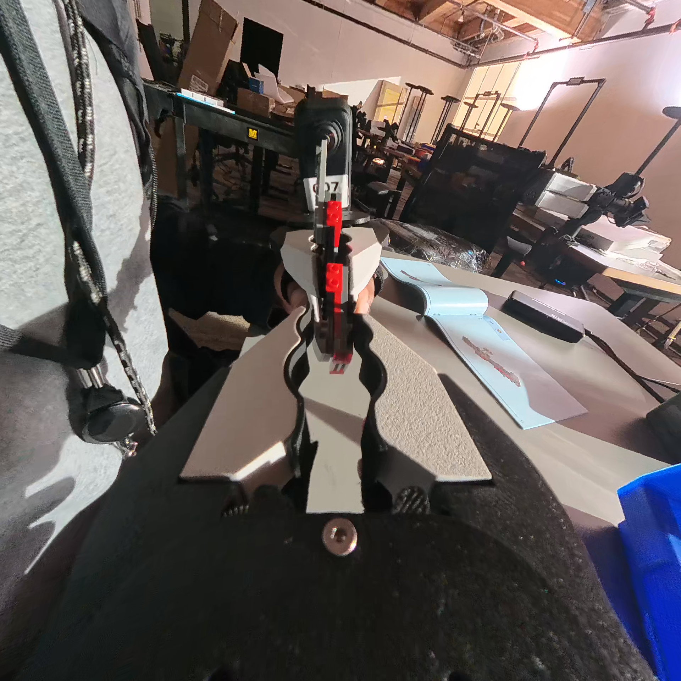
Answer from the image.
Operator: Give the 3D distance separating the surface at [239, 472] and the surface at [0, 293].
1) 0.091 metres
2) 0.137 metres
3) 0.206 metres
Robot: 2)
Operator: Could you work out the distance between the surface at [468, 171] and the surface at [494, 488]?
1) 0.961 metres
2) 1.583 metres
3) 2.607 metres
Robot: 2)
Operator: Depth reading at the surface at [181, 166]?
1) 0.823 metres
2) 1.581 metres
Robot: 2)
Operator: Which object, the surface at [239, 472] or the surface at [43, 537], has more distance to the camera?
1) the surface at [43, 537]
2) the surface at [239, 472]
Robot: 1)
